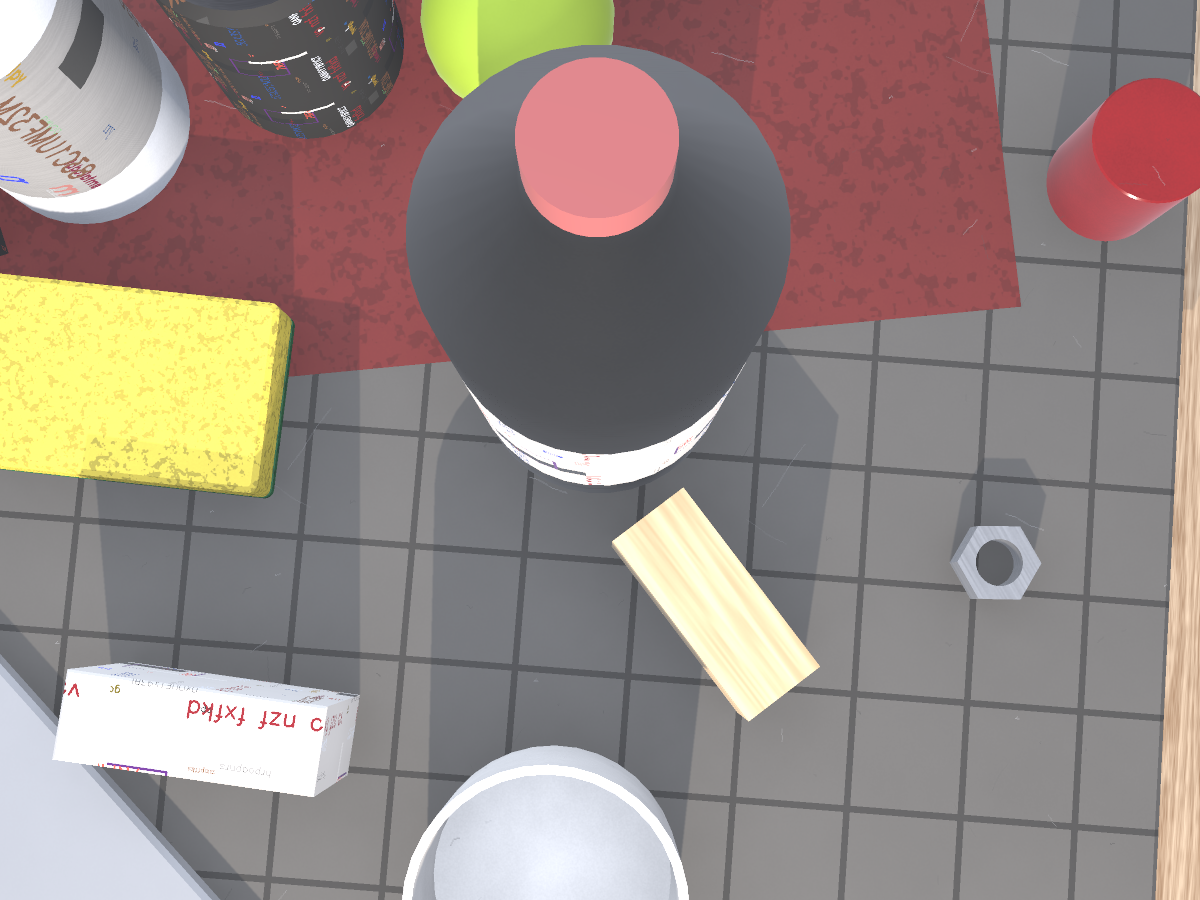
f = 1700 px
**Depth of the cylinder at <1128, 160> from the viewer? Reply in plain English.**
Roughly 566mm.

**From the camera's point of view, which is nearer: the spot at pixel <872, 299> or the box at <206, 727>? Reply in plain English.**
The box at <206, 727> is closest.

**At what distance from the camera does the block at <714, 605> appear? Reply in plain English.**
It's roughly 565mm from the lens.

**Estimate how far from the lens the spot at pixel <479, 24> is. Reply in plain English.**
Looks like 571mm.

